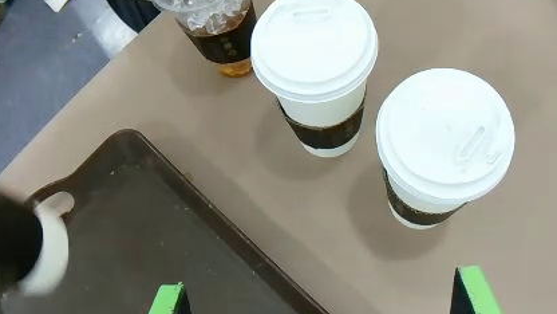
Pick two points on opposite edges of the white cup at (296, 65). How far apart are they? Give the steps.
True span ≈ 8.0 cm
Opposite edges: (252, 55), (364, 81)
Span in the image = √((364 - 252)² + (81 - 55)²) = 115 px
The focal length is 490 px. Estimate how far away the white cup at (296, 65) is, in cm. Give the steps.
Depth = focal length · true span / span in the image = 490 · 8.0 / 115 = 34.1 cm
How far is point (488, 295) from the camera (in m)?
0.112
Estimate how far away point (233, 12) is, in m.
0.415
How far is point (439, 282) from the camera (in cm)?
40.1
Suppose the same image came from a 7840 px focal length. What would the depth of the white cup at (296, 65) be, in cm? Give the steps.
Depth = focal length · true span / span in the image = 7840 · 8.0 / 115 = 545.4 cm
